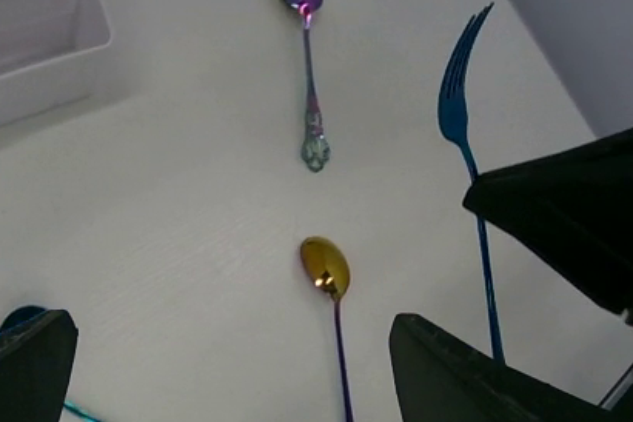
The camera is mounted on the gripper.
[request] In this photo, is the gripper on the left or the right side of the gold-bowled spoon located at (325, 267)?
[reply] left
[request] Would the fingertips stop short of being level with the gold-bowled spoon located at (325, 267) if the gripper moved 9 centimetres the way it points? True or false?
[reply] true
